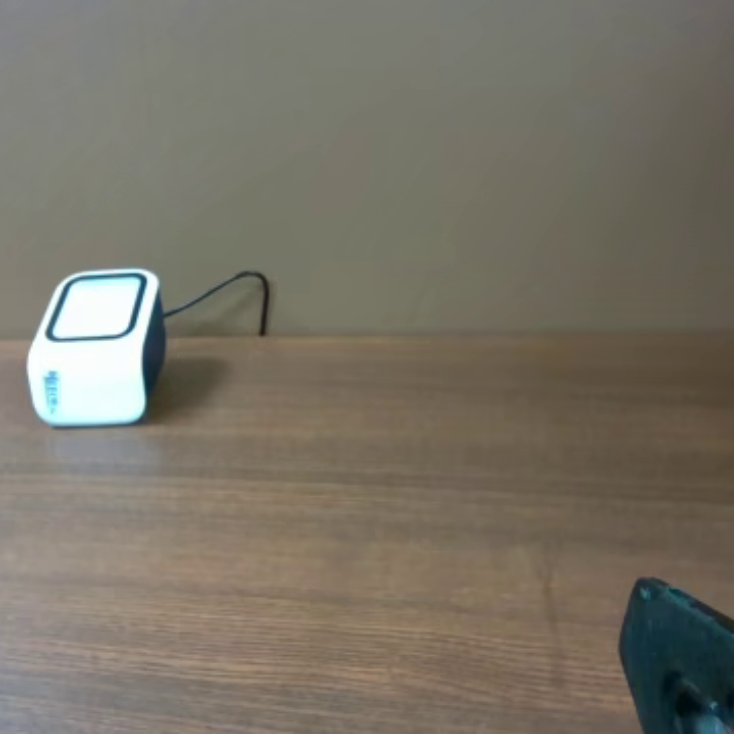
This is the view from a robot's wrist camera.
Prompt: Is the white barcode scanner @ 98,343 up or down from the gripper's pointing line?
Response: Down

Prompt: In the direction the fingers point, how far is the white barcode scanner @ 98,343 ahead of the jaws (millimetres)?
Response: About 381 mm

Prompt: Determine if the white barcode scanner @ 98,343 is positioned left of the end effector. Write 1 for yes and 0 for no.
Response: 1

